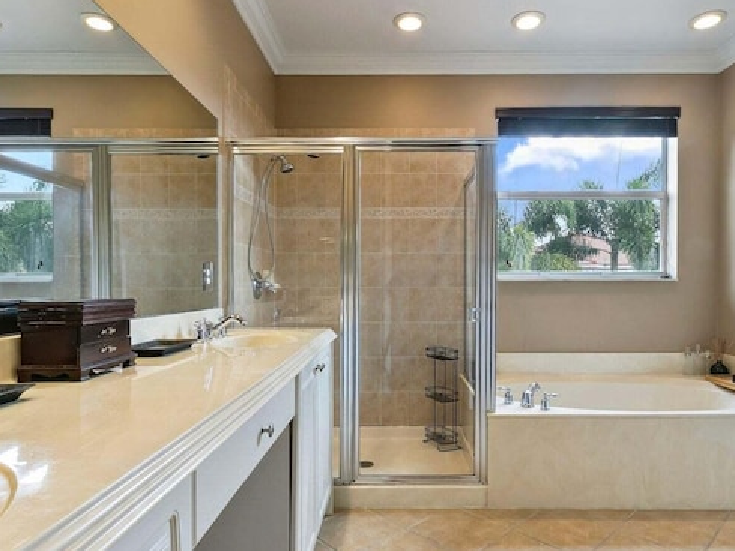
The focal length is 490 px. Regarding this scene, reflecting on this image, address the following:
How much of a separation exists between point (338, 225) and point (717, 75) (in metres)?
2.79

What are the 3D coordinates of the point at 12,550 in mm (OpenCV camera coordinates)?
(-290, 224, 395)

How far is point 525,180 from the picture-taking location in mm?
3392

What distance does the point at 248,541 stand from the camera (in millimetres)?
1498

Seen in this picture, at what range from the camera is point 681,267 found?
3.32 metres

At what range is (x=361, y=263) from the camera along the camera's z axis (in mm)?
2782

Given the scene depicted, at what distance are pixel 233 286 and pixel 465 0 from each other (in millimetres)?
1955

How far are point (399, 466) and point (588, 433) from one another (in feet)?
3.21

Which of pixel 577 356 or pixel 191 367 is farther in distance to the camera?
pixel 577 356

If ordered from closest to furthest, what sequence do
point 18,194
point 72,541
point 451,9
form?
point 72,541 → point 18,194 → point 451,9

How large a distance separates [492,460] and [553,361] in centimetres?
116

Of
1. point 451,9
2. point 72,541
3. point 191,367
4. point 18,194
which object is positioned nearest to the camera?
point 72,541

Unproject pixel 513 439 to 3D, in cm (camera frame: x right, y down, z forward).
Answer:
(71, 80, 240)

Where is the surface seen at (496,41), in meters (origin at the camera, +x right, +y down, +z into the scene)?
(0.81, -1.48, 3.06)

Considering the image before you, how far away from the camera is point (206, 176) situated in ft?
6.88

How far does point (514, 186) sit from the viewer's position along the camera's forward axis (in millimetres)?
3395

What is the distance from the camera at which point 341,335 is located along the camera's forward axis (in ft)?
8.15

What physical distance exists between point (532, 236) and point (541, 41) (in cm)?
125

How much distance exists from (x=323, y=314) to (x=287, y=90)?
5.23 feet

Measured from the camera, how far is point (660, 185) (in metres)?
3.39

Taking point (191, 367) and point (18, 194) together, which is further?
point (191, 367)

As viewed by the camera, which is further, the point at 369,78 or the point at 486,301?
the point at 369,78

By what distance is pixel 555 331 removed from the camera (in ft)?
11.0
